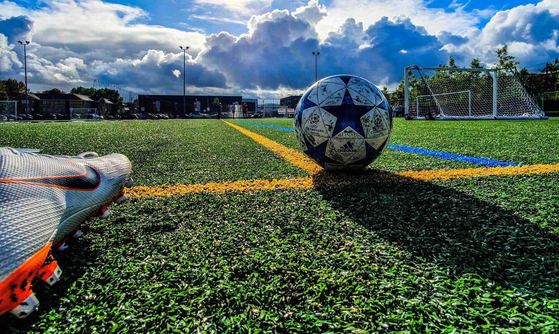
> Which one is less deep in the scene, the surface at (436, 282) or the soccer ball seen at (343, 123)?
The surface at (436, 282)
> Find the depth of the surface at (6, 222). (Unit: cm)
Roughly 43.1 cm
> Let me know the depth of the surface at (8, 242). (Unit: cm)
Roughly 42.0 cm
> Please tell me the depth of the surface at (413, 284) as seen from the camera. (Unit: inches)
Roughly 17.7 in
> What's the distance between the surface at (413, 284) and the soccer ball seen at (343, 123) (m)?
Roughly 0.430 m
